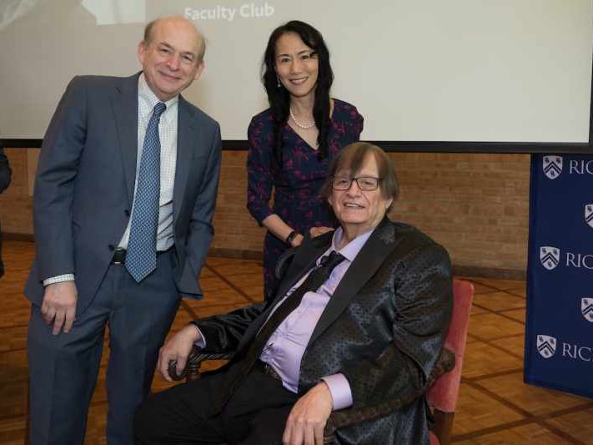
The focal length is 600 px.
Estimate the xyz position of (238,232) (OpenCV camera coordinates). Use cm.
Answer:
(-74, 13, 760)

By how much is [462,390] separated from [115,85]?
257 centimetres

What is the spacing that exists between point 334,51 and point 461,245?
12.9 feet

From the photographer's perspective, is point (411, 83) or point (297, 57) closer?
point (297, 57)

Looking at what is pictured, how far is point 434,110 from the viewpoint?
308 centimetres

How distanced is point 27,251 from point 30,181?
1.10m

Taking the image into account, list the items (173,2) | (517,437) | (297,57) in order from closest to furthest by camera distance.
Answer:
(297,57) → (517,437) → (173,2)

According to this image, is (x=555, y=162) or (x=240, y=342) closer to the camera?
(x=240, y=342)

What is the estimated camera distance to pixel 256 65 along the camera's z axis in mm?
3388

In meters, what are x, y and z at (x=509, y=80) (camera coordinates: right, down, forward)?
(1.04, -0.69, 2.93)

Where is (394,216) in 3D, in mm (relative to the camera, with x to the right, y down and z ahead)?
(1140, -68, 7018)

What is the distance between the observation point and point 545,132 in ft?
9.46

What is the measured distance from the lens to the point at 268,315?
2074mm

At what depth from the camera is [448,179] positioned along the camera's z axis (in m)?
6.62

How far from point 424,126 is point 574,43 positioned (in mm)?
774

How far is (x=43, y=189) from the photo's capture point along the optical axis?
6.05 feet

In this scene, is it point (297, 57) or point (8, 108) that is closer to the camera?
point (297, 57)

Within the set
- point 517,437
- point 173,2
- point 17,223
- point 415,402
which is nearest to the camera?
point 415,402

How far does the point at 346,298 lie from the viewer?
181cm

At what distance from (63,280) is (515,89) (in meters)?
2.23

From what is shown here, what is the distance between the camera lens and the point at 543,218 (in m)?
3.44

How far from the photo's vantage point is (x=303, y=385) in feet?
5.77

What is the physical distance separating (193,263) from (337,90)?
4.90 ft
